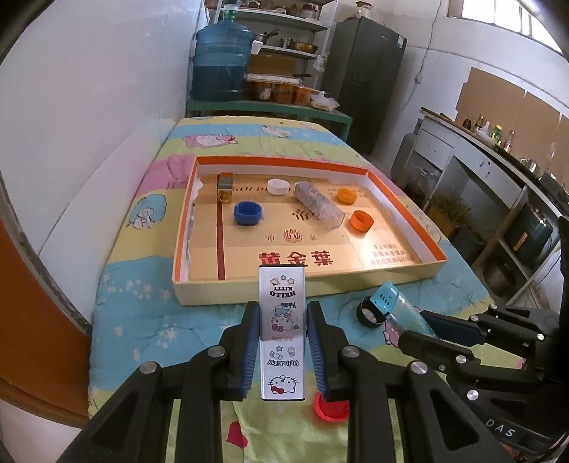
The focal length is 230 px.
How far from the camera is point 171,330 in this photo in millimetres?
146

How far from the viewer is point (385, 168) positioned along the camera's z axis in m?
2.131

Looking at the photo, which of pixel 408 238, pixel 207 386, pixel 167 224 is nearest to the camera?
pixel 207 386

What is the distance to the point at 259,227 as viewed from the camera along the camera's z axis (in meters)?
0.247

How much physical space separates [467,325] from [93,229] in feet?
1.072

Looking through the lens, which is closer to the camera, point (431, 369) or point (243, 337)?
point (431, 369)

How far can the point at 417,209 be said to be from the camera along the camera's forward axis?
0.396m

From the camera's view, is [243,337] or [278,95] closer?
[243,337]

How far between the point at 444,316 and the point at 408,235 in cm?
18.8

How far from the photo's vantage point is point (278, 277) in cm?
11.9

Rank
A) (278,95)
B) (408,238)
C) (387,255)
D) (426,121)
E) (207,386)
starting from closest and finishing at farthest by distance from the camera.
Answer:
1. (207,386)
2. (387,255)
3. (408,238)
4. (278,95)
5. (426,121)

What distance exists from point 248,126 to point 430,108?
1.957 metres

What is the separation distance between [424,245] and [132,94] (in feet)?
1.530

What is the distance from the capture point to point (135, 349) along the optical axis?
0.415 feet

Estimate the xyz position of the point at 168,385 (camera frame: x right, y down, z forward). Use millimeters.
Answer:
(-42, 53, 59)

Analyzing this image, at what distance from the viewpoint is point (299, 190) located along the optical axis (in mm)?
297

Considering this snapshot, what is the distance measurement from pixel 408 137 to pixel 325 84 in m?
0.943

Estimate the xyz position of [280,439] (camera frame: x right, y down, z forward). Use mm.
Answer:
(-2, 133, 101)

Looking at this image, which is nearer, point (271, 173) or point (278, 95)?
point (271, 173)

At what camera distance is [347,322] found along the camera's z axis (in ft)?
0.597

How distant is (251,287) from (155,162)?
0.331 metres

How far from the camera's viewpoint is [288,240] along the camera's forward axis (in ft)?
0.796

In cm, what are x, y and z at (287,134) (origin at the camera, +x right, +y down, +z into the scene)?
(0.8, -26.3, 57.8)
